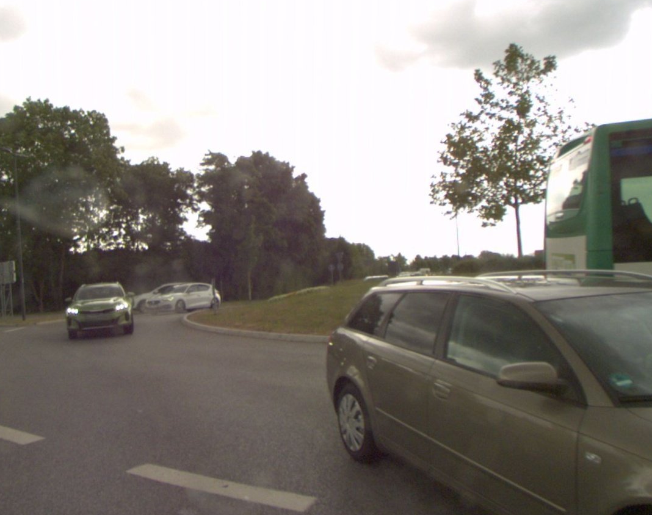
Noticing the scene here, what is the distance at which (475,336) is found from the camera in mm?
3399

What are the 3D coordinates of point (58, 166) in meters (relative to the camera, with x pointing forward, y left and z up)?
(36.42, 18.89, 6.47)

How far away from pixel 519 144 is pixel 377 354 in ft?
55.8

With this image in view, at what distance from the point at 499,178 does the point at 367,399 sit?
55.8 feet

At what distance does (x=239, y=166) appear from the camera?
5445cm

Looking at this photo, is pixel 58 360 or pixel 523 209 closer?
pixel 523 209

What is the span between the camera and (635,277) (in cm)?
663

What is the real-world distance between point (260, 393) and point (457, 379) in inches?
178

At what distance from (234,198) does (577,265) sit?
4163 cm

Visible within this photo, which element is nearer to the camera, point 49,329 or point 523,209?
point 523,209

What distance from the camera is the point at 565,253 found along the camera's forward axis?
6.79m

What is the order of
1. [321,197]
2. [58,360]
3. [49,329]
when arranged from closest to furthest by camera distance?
[58,360] < [49,329] < [321,197]

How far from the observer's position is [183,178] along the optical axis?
4747cm

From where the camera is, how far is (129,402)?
7116 millimetres

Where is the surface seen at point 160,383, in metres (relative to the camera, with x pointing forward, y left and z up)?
(8.33, 2.65, -1.98)

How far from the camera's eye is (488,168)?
2163 cm

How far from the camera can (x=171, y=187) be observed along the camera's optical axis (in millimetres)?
46546

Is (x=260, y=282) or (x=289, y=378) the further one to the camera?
(x=260, y=282)

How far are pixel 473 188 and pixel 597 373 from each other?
55.6 feet

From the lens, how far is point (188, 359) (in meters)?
10.6

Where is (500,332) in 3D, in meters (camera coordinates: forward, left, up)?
(3.19, -0.88, -0.41)

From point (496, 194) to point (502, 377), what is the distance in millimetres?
20611

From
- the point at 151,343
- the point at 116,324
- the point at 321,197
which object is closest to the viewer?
the point at 151,343
